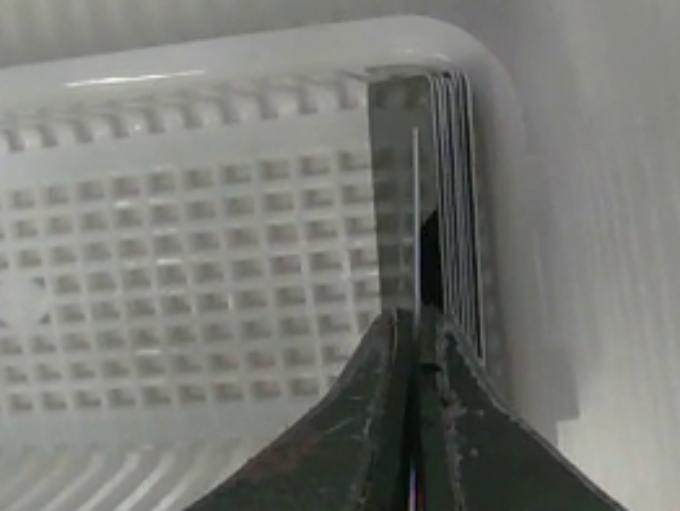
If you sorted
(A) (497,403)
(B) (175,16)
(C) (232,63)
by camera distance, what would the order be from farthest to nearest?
1. (B) (175,16)
2. (C) (232,63)
3. (A) (497,403)

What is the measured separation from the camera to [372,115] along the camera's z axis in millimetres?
229

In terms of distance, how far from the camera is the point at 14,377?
27.1 centimetres

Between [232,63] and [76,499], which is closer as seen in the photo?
[232,63]

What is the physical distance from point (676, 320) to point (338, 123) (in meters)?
0.087

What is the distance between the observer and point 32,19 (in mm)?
255

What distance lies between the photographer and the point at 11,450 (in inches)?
10.78

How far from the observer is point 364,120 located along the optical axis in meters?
0.230

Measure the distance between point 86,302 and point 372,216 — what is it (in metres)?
0.077

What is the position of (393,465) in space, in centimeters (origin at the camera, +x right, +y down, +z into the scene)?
(0.5, 1.9, 9.2)

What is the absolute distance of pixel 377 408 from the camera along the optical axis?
0.105m

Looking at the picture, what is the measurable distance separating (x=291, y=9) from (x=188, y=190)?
0.162ft

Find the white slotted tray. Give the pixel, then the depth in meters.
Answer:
[3,294], 0.266 meters

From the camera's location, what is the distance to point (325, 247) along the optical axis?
238mm

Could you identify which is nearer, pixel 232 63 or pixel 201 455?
pixel 232 63

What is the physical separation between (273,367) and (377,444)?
0.499ft

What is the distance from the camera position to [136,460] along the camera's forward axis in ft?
0.863

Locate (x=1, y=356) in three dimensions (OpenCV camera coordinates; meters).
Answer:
(-0.085, 0.025, 0.269)
